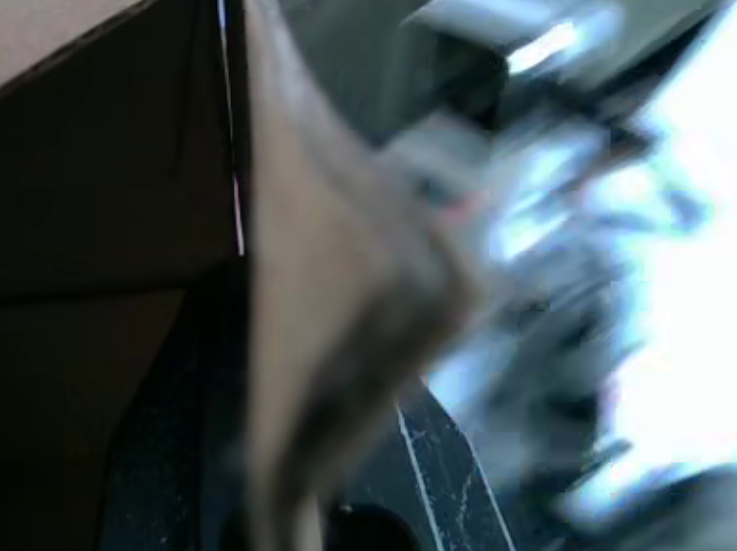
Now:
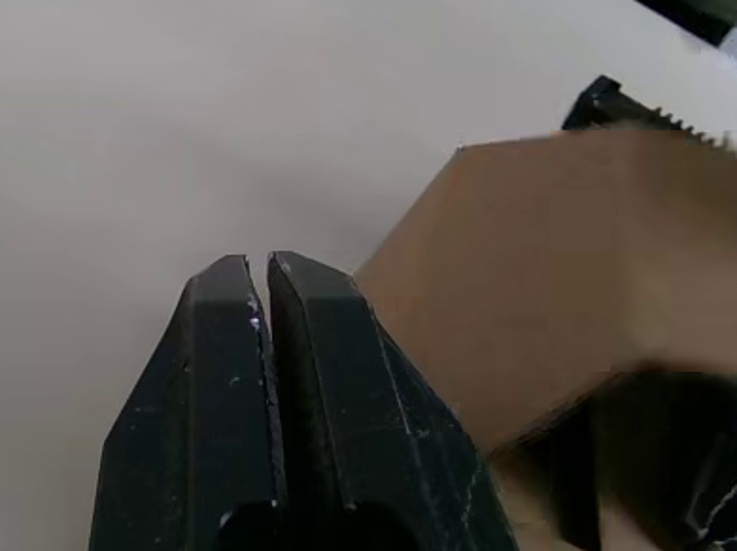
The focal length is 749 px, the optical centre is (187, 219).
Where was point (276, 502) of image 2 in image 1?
on the gripper
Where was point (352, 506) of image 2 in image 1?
on the gripper
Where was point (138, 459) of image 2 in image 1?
on the gripper
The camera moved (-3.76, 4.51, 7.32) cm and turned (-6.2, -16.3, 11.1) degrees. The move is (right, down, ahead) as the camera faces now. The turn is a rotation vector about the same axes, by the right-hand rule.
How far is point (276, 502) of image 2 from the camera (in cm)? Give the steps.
Match in image 1: it moves with the camera, so can't triangulate
Depth ≈ 5.8 cm
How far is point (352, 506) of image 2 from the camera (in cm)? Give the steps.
Match in image 1: it moves with the camera, so can't triangulate
Depth ≈ 5.7 cm
